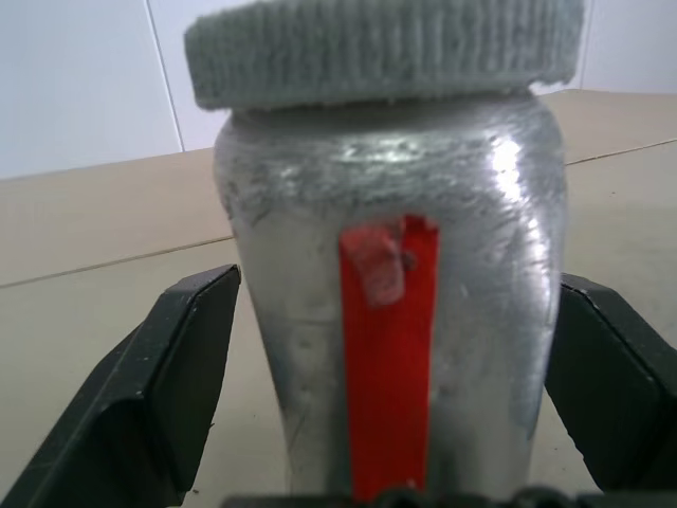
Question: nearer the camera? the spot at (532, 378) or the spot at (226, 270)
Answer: the spot at (532, 378)

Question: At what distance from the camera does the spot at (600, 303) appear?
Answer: 7.2cm

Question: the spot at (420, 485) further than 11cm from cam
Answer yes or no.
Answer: no

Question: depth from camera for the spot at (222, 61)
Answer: 5.3cm

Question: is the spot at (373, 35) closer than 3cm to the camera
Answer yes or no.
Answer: no

